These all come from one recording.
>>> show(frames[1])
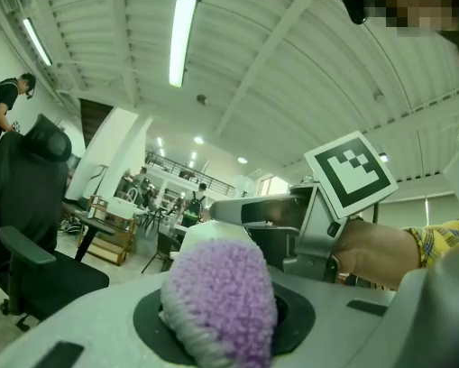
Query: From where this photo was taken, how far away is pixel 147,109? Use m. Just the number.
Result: 2.47
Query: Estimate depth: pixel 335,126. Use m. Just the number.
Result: 1.91
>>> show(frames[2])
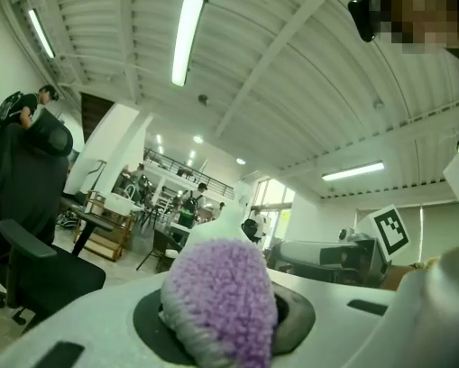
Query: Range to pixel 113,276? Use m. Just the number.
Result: 1.03
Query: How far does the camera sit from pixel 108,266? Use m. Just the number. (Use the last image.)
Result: 1.13
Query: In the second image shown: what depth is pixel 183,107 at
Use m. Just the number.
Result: 2.59
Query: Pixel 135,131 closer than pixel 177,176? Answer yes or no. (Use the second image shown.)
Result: yes
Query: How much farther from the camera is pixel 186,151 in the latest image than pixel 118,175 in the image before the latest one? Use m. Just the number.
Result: 3.20
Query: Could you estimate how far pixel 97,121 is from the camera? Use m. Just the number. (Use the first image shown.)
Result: 2.67
